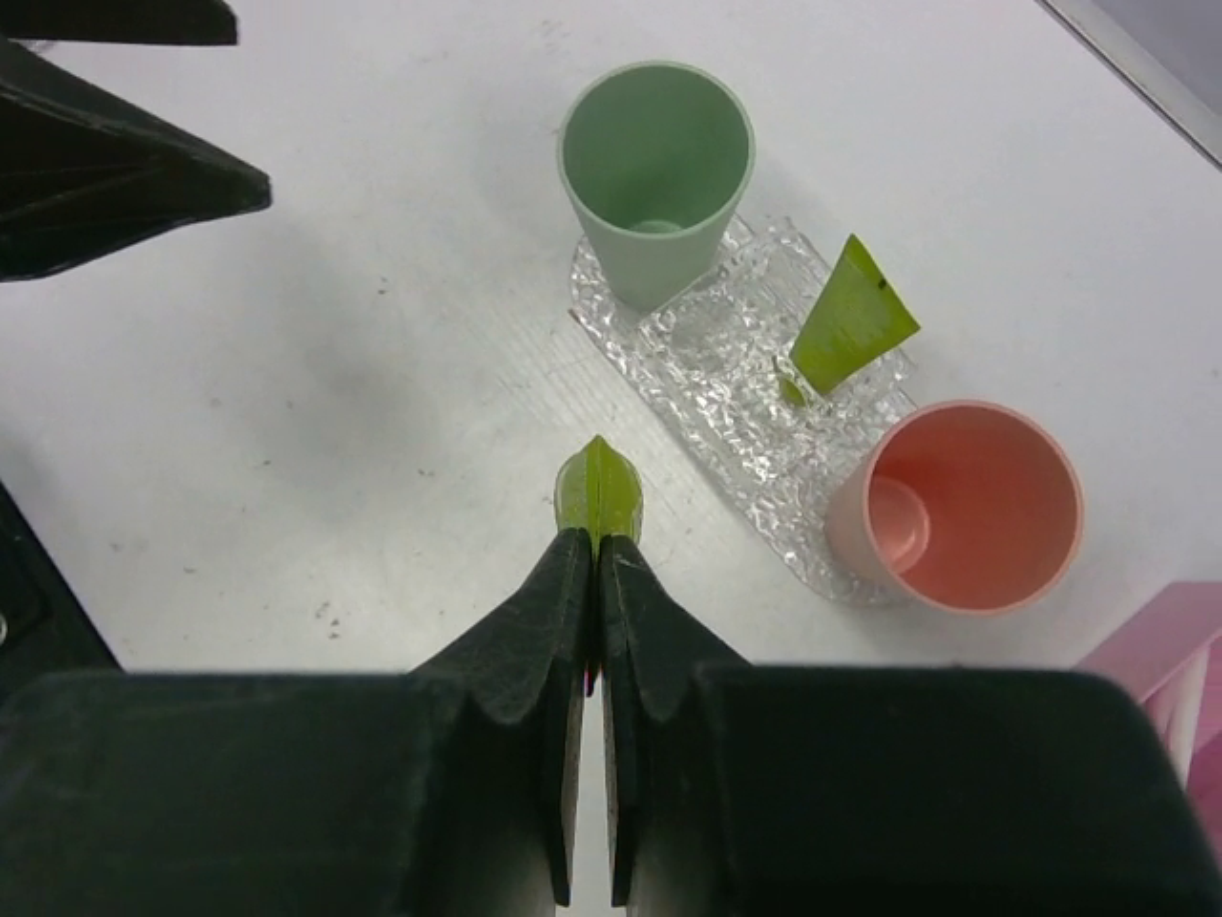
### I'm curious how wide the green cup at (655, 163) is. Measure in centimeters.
Close to 8.6 centimeters.

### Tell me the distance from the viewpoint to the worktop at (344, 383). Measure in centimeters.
I'd say 46.5 centimeters.

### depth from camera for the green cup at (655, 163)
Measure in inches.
Roughly 15.9 inches.

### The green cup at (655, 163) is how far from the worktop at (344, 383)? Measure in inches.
I get 9.0 inches.

